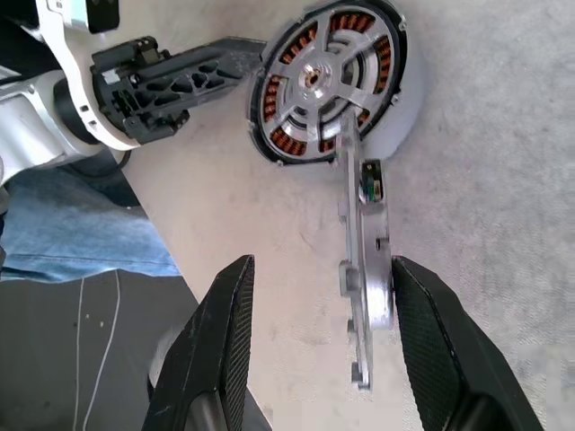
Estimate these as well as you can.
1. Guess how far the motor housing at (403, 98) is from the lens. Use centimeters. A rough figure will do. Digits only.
15
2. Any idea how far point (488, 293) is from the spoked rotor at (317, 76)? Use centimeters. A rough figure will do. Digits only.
12
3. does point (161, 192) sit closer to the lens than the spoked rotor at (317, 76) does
No
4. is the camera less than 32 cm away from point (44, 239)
No
